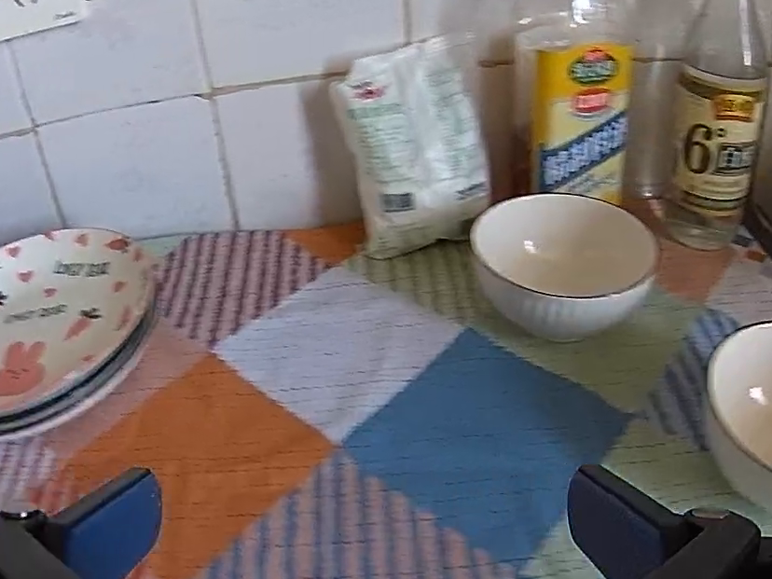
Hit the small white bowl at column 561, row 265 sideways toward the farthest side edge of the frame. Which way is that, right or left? Left
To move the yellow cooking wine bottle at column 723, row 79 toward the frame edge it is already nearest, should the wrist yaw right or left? Left
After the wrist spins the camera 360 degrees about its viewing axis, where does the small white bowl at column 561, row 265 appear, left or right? Right
